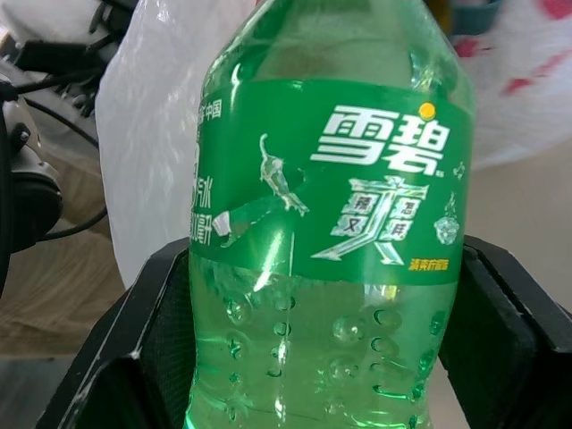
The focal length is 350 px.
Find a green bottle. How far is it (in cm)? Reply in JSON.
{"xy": [336, 112], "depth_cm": 6.1}
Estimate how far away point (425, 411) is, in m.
0.076
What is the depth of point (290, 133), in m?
0.063
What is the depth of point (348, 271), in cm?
6.4
